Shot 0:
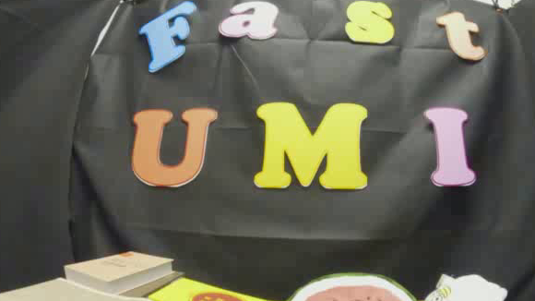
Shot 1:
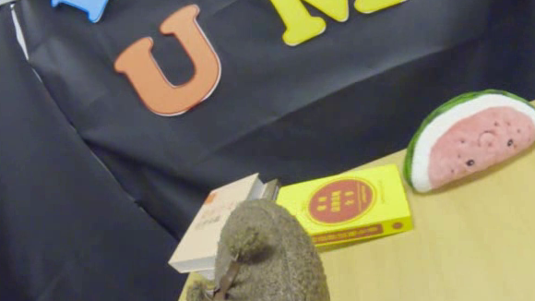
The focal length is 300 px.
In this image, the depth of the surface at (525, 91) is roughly 0.607 meters.
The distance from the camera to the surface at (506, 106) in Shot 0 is 0.813 meters.
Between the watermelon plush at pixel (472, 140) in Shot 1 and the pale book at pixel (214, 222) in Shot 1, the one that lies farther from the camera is the pale book.
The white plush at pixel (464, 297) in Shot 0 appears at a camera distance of 0.456 meters.
